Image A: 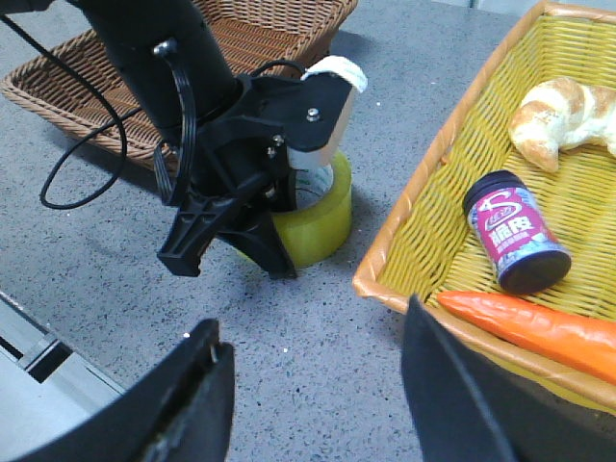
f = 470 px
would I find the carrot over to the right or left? right
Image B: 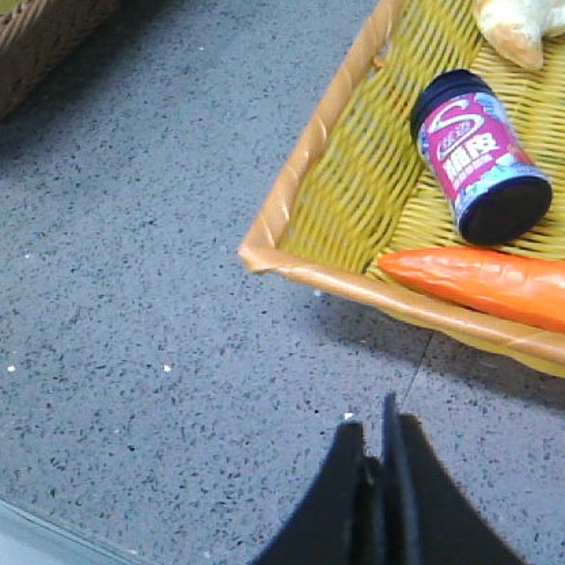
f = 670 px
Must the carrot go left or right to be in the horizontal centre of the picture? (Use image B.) left
